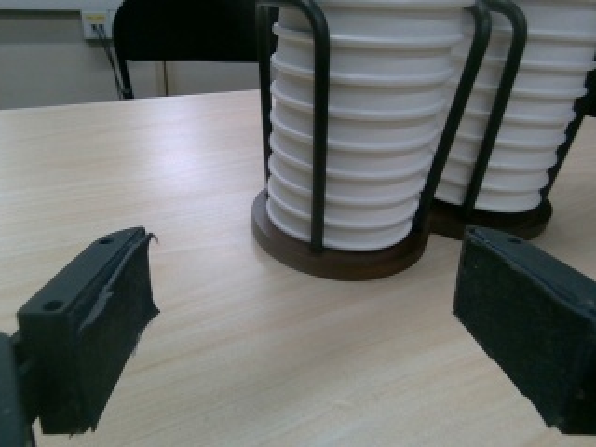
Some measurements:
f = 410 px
> From this vantage point, how far off is pixel (330, 412)?
A: 15 centimetres
B: 8 centimetres
A
> Pixel (252, 25) is how far from the camera?
A: 97 centimetres
B: 180 centimetres
A
> Which is farther from the spot the photo was taken from, pixel (293, 79) or pixel (386, 414)?
A: pixel (293, 79)
B: pixel (386, 414)
A
